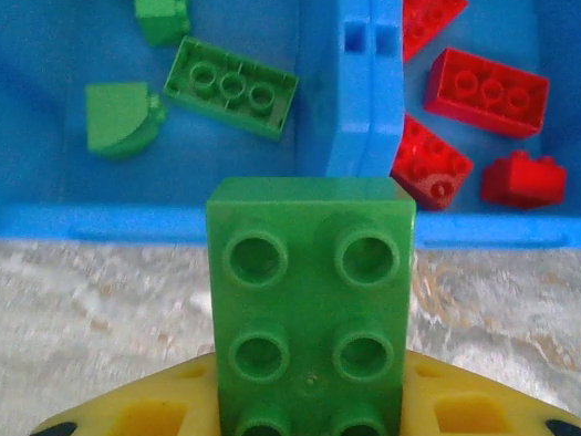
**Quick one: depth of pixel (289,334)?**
About 7.0 centimetres

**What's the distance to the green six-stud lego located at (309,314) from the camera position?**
About 6.9 centimetres

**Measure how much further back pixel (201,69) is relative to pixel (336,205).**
About 16.3 centimetres

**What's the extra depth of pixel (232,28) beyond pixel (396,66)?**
About 10.8 centimetres

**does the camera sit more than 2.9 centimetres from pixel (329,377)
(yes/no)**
Yes

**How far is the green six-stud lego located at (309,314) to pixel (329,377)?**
About 1.2 centimetres

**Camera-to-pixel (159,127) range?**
About 23.9 centimetres

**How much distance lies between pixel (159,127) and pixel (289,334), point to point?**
About 19.6 centimetres

